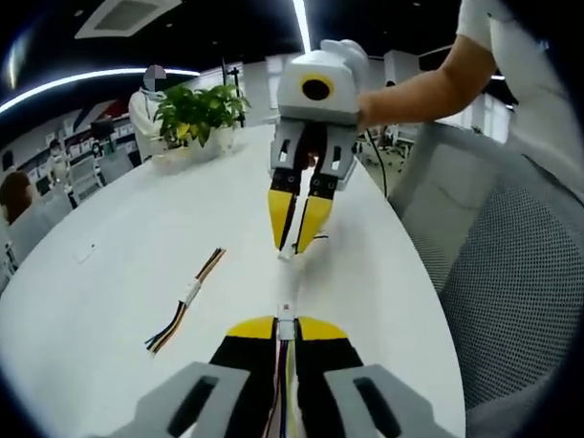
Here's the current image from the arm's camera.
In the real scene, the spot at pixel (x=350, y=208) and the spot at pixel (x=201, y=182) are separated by 39.3 centimeters, point to point.
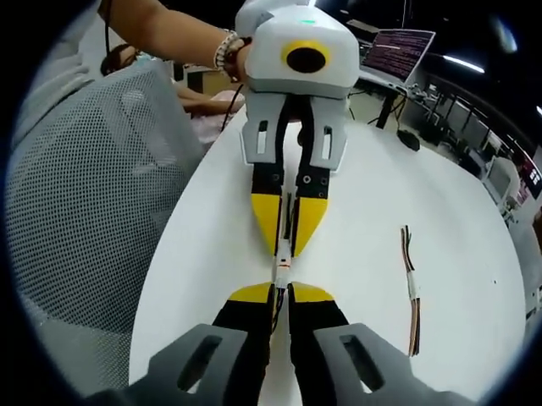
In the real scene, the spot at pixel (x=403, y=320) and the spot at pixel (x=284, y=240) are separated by 15.0 centimeters, point to point.
